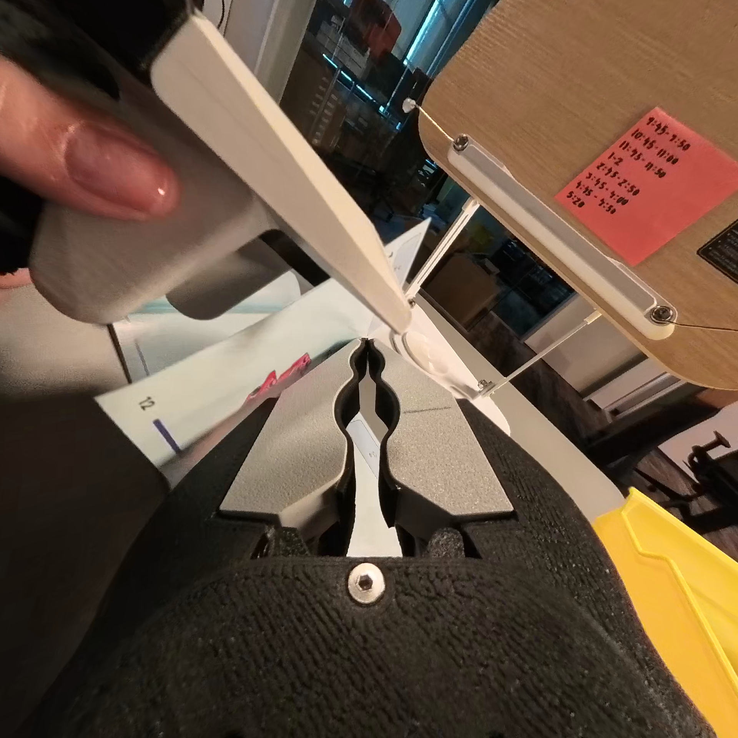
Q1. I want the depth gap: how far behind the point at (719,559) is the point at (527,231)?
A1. 8.1 cm.

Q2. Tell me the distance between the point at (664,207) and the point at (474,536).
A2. 27.5 cm.

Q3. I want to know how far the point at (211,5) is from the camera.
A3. 242.1 cm.

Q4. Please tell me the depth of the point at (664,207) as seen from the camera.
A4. 21.1 cm.

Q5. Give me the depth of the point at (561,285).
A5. 377.8 cm.

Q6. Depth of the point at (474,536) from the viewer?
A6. 6.1 cm.

